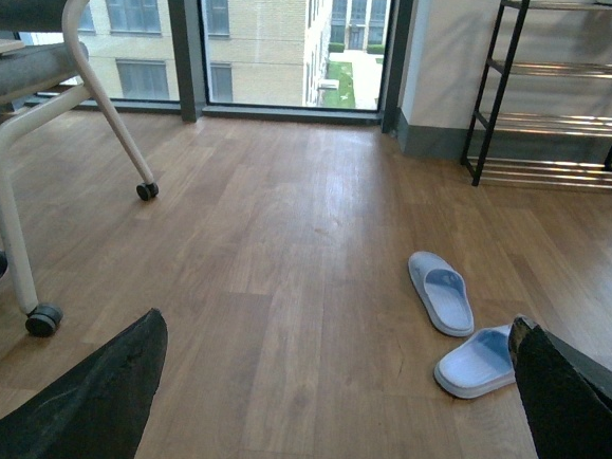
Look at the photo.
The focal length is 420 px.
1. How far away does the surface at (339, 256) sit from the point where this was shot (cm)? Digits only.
97.4
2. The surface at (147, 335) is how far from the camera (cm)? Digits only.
8.8
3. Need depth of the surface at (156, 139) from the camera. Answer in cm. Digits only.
155.2
